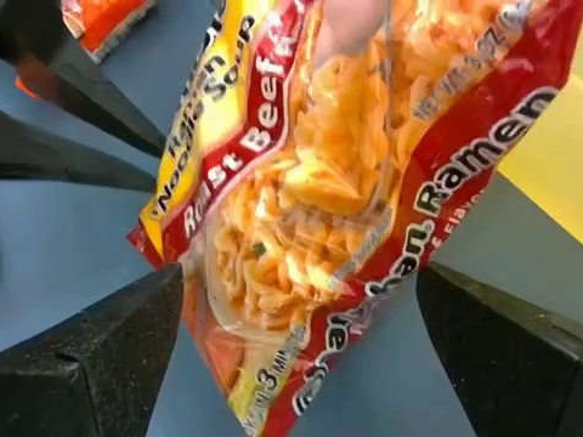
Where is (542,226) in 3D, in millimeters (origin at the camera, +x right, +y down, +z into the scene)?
(74, 2, 120)

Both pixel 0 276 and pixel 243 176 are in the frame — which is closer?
pixel 243 176

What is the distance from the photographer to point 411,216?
0.086m

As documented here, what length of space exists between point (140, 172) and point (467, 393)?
12.4 cm

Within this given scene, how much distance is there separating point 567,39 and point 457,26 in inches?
0.70

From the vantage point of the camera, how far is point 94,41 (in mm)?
222

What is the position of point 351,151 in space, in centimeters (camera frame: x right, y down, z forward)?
(1.3, -1.5, 9.1)

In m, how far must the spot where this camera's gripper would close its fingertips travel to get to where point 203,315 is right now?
0.035

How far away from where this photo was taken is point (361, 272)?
0.304 feet

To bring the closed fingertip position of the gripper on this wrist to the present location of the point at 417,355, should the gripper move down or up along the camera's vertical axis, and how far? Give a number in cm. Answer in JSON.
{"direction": "down", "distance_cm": 2.2}

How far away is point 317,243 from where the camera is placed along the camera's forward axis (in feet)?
0.318

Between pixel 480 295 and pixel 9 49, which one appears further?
pixel 9 49

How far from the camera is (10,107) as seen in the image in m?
0.245

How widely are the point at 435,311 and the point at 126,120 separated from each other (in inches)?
4.74

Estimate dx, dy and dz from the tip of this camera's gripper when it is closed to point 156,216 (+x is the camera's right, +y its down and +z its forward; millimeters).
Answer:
(-53, -19, 26)

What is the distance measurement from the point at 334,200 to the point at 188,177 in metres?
0.051

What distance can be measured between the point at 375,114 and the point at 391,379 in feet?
0.254

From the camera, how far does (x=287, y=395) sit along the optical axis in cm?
10.5

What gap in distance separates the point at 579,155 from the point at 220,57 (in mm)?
111

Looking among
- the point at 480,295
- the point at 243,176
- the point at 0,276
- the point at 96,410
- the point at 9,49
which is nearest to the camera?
the point at 96,410

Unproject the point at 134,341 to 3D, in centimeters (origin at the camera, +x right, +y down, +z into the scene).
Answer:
(-3.0, 2.4, 7.5)

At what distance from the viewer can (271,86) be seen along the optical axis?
0.333 feet

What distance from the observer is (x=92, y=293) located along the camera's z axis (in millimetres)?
167

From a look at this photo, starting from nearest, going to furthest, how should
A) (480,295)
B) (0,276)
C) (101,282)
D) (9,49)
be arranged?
(480,295) → (9,49) → (101,282) → (0,276)

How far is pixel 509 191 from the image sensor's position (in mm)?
126

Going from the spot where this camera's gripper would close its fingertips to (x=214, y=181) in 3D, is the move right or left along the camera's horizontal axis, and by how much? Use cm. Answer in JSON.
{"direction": "left", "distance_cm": 2.8}
